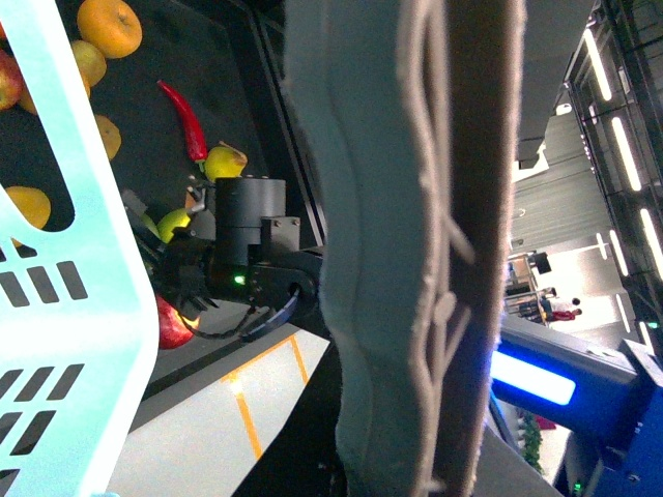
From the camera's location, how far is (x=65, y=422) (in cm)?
20.3

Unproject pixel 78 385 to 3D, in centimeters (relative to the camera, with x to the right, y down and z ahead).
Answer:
(-13.5, 7.1, 21.9)

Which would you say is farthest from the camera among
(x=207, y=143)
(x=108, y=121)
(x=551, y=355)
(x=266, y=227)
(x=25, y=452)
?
(x=207, y=143)

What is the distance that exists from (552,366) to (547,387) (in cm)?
1.5

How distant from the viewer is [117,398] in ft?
0.694

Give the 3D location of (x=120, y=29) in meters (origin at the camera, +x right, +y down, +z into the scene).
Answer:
(-0.292, -0.310, 0.568)

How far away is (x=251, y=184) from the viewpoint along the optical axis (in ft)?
1.133

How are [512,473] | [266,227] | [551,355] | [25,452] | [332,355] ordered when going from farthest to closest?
[266,227] > [551,355] > [25,452] > [332,355] > [512,473]

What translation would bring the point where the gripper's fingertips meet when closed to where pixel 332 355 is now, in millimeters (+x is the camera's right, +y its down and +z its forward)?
(-9, 0, -16)

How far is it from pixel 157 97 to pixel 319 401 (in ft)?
2.400

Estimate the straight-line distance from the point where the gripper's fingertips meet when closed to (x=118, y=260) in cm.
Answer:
18.3

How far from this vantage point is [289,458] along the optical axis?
61 millimetres

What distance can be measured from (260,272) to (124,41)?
0.460 m

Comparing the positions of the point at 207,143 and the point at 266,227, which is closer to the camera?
the point at 266,227

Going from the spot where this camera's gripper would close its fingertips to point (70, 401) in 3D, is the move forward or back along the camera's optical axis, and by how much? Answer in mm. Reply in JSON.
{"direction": "forward", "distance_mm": 111}

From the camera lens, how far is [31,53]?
0.612 ft

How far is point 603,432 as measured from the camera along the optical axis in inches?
9.80

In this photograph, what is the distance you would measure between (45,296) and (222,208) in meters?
0.148

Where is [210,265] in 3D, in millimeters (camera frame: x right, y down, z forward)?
(-105, 11, 360)

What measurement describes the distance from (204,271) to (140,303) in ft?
0.418

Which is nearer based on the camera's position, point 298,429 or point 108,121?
point 298,429

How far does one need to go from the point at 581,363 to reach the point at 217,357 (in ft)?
1.700

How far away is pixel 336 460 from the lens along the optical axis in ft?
0.201

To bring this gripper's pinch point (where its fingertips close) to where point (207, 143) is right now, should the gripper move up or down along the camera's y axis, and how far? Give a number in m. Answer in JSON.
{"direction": "up", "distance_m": 0.225}

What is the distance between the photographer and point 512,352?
0.267 metres

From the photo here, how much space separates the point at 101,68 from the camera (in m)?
0.551

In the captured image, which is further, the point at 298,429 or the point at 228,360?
the point at 228,360
